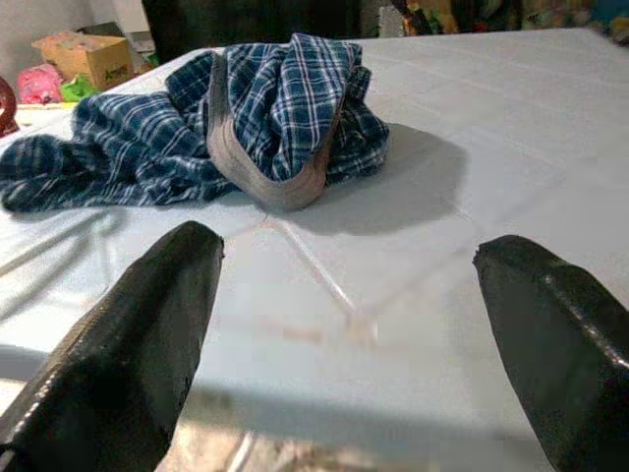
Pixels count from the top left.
From where the picture was taken, the garment at (265, 127) is about 260 mm away.
Seen from the camera, point (259, 367) lies at a depth of 182 mm.
Of point (218, 208) and point (304, 338), the one sitting further away is point (218, 208).
In this image, the depth of point (574, 222) is roughly 252 mm.
Out of point (176, 414) and point (601, 263), closest to the camera is point (176, 414).
Point (379, 177) appears at a camera distance of 316 mm.
The real-world distance between the garment at (265, 127) and point (574, 222) is approximately 204 mm.
